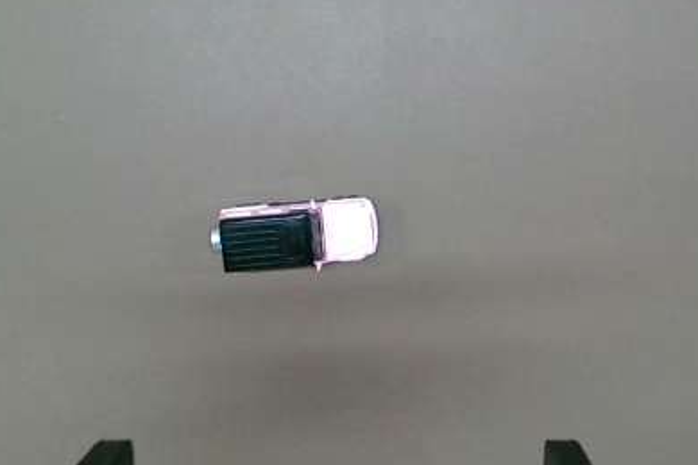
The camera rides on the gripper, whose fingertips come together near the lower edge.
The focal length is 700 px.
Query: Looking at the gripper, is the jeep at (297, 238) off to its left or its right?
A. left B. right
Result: A.
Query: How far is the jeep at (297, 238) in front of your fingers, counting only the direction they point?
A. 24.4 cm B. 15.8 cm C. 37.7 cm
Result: C.
